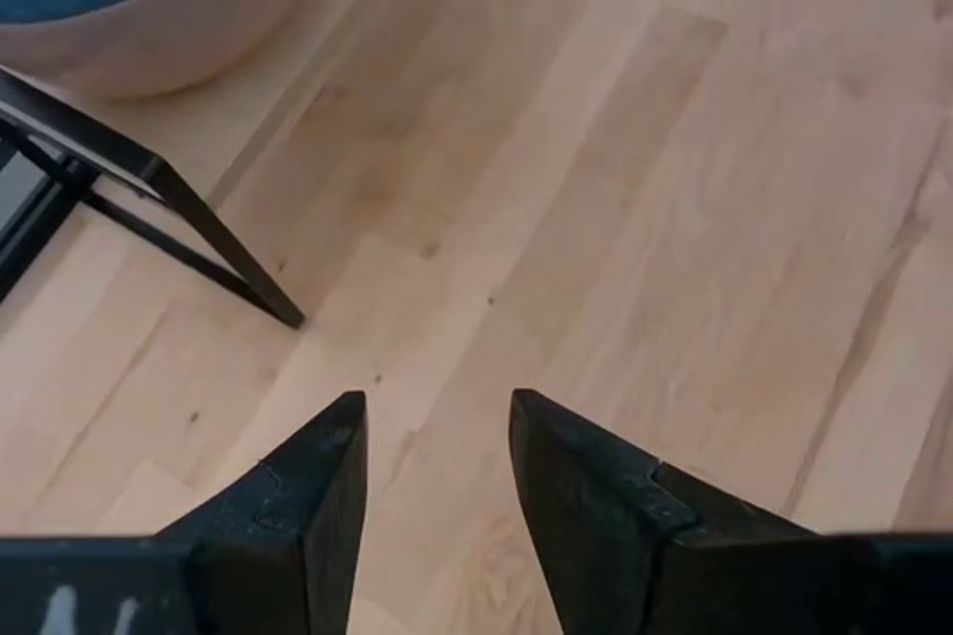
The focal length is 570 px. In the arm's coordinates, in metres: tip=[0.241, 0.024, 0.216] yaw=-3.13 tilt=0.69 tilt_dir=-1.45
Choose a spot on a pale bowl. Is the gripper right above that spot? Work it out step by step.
Pale bowl: at (143, 52)
Going straight down, the gripper lands at: (452, 488)
Offset right in the picture ~ -0.101 m
Offset up in the picture ~ 0.138 m
Picture right, in the arm's axes = (cos(yaw), sin(yaw)) = (cos(-3.13), sin(-3.13)) = (-1.000, -0.012)
Picture up, in the arm's axes = (-sin(yaw), cos(yaw)) = (0.012, -1.000)
Move = offset right * picture right + offset up * picture up = -0.101 * (-1.000, -0.012) + 0.138 * (0.012, -1.000) = (0.103, -0.137) m
Target = tip + move = (0.241, 0.024) + (0.103, -0.137) = (0.344, -0.113) m
Length of the move = sqrt(0.103**2 + (-0.137)**2) = 0.171 m
Lined up (within 0.02 m)? 0.171 >= 0.02, so no
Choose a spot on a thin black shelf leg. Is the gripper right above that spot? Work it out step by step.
Thin black shelf leg: at (221, 237)
Going straight down, the gripper lands at: (452, 488)
Offset right in the picture ~ -0.096 m
Offset up in the picture ~ 0.100 m
Picture right, in the arm's axes = (cos(yaw), sin(yaw)) = (cos(-3.13), sin(-3.13)) = (-1.000, -0.012)
Picture up, in the arm's axes = (-sin(yaw), cos(yaw)) = (0.012, -1.000)
Move = offset right * picture right + offset up * picture up = -0.096 * (-1.000, -0.012) + 0.100 * (0.012, -1.000) = (0.097, -0.099) m
Target = tip + move = (0.241, 0.024) + (0.097, -0.099) = (0.338, -0.075) m
Length of the move = sqrt(0.097**2 + (-0.099)**2) = 0.139 m
Lined up (within 0.02 m)? 0.139 >= 0.02, so no
